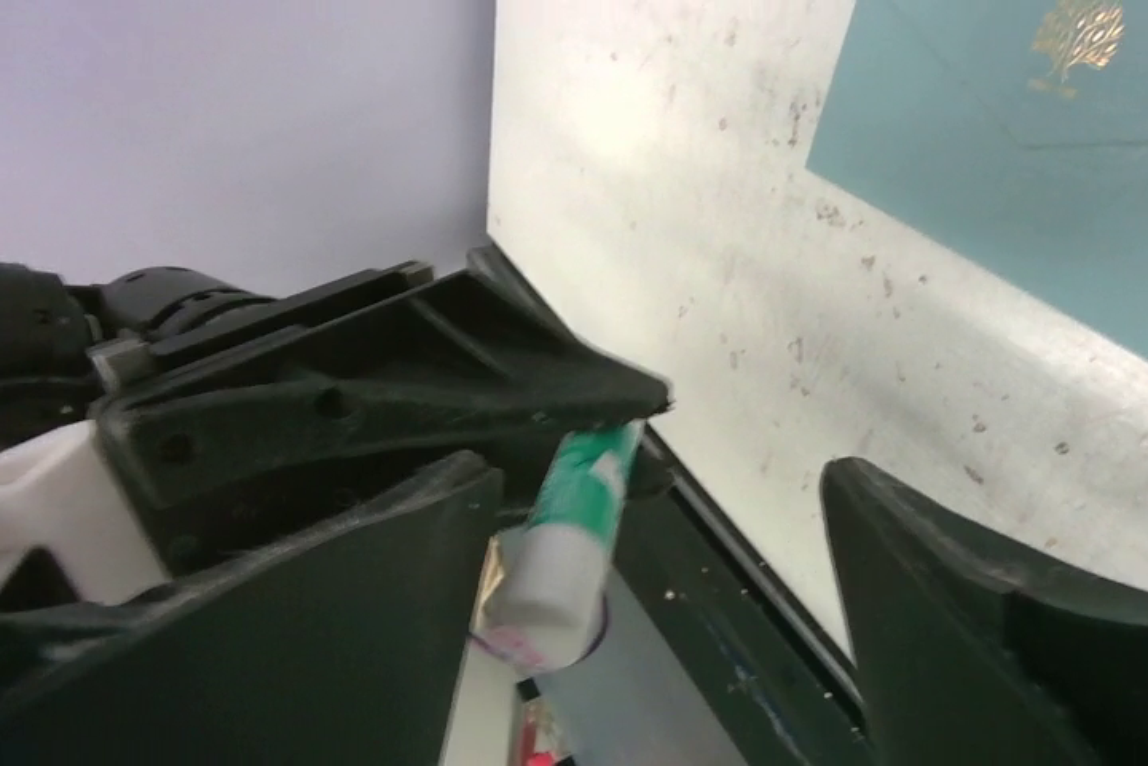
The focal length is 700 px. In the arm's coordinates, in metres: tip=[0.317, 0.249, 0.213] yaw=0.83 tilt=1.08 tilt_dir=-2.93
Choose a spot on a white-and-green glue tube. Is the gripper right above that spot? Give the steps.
White-and-green glue tube: at (542, 610)
Going straight down, the gripper lands at: (1115, 335)
Error right in the picture ≈ 0.008 m, after correcting for the viewing angle (in raw pixels, the point is left of the landing spot)
Error up in the picture ≈ -0.019 m
Picture right, in the arm's axes = (cos(yaw), sin(yaw)) = (cos(0.83), sin(0.83)) = (0.675, 0.738)
Picture up, in the arm's axes = (-sin(yaw), cos(yaw)) = (-0.738, 0.675)
Move = error right * picture right + error up * picture up = 0.008 * (0.675, 0.738) + (-0.019) * (-0.738, 0.675) = (0.019, -0.007) m
Goal = tip + move = (0.317, 0.249) + (0.019, -0.007) = (0.336, 0.242) m
Length of the move = sqrt(0.019^2 + (-0.007)^2) = 0.02025 m
Lined up (within 0.02 m)? 0.02025 >= 0.02, so no
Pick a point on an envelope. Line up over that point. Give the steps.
Envelope: at (1105, 139)
Going straight down, the gripper lands at: (1115, 335)
Error right in the picture ≈ -0.017 m
Error up in the picture ≈ 0.069 m
Picture right, in the arm's axes = (cos(yaw), sin(yaw)) = (cos(0.83), sin(0.83)) = (0.675, 0.738)
Picture up, in the arm's axes = (-sin(yaw), cos(yaw)) = (-0.738, 0.675)
Move = error right * picture right + error up * picture up = -0.017 * (0.675, 0.738) + 0.069 * (-0.738, 0.675) = (-0.062, 0.034) m
Goal = tip + move = (0.317, 0.249) + (-0.062, 0.034) = (0.255, 0.283) m
Length of the move = sqrt((-0.062)^2 + 0.034^2) = 0.071 m
Already lined up (within 0.02 m)? 0.071 >= 0.02, so no
